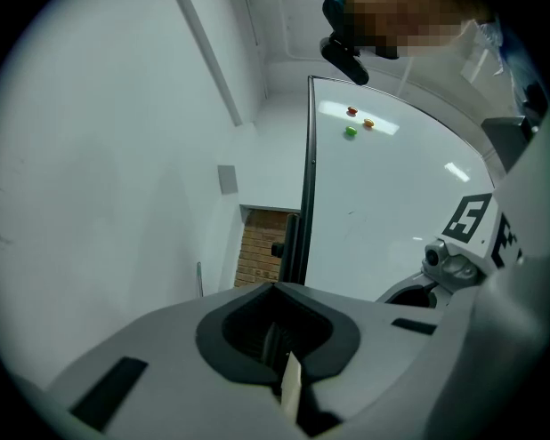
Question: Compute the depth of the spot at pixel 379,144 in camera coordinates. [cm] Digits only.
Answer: 24.1

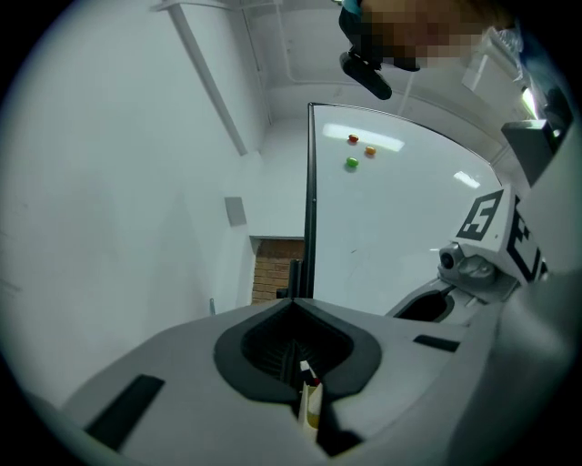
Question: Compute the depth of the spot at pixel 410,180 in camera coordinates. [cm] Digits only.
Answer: 25.4

